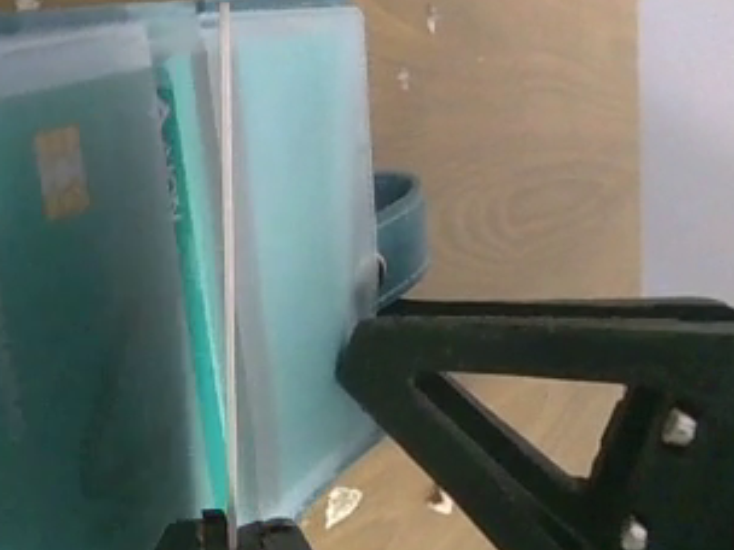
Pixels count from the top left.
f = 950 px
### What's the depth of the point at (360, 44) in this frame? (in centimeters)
Close to 18.5 cm.

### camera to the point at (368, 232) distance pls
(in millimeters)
195 mm from the camera.

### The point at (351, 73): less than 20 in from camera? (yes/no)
Yes.

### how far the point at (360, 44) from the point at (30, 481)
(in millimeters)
It's about 109 mm.

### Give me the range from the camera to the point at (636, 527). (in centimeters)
18.1 cm or so.

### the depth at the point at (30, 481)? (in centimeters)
Looks like 11.0 cm.

